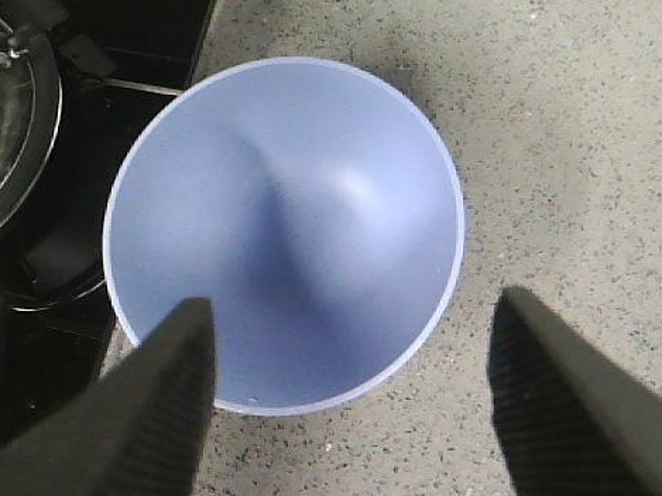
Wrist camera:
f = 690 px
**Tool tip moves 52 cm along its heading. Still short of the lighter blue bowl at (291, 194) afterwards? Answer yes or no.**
no

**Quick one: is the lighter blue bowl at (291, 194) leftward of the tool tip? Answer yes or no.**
yes

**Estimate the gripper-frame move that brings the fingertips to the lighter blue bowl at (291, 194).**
left 3.2 cm, down 7.2 cm, forward 22.4 cm

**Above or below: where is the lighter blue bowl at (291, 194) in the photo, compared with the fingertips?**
above

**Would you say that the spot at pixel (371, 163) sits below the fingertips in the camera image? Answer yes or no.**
no

